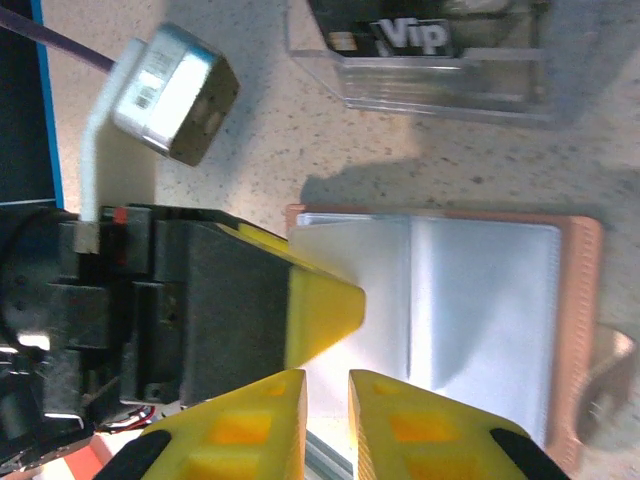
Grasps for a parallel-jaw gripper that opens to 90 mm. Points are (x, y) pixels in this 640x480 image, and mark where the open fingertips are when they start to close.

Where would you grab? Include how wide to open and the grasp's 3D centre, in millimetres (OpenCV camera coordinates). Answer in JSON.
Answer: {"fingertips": [[541, 400], [635, 427]], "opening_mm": 29, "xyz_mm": [98, 63, 144]}

